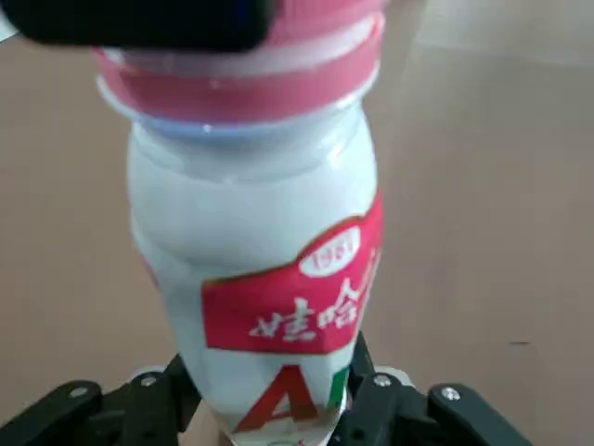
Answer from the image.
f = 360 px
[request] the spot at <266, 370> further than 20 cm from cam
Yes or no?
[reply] No
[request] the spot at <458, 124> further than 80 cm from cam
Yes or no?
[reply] No
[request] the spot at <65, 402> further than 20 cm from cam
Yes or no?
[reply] No
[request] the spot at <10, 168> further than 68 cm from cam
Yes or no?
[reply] No
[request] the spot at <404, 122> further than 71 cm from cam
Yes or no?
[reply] No
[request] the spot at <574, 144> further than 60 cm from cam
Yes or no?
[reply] No
